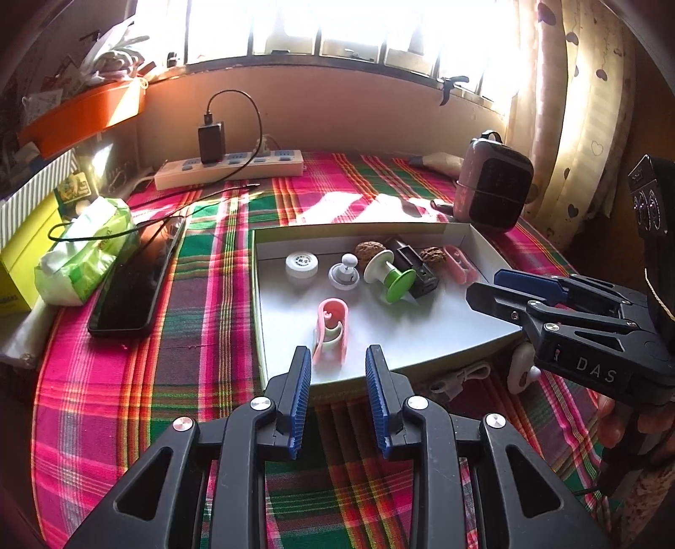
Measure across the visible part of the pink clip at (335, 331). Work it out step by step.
Real size ≈ 2.1 cm
Endpoints: (316, 329), (347, 333)
Size in pixels = sqrt((347 - 316)^2 + (333 - 329)^2) = 31 px
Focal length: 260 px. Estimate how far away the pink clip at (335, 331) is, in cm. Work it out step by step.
Distance = focal length * real size / size in pixels = 260 * 2.1 / 31 = 17.6 cm
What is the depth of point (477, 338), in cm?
19.9
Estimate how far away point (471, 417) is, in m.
0.151
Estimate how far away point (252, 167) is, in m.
0.360
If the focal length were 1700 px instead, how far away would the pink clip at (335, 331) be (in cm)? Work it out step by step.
Distance = focal length * real size / size in pixels = 1700 * 2.1 / 31 = 115.2 cm
